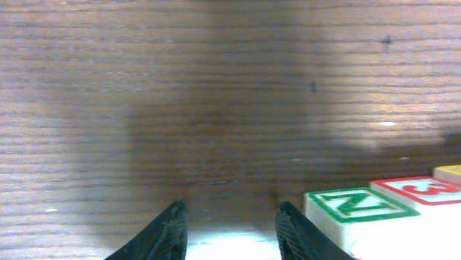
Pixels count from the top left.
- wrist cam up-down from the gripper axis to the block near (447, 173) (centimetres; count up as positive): 1.1
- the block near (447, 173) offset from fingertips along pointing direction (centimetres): 1.2
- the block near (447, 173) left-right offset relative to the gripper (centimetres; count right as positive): 9.4
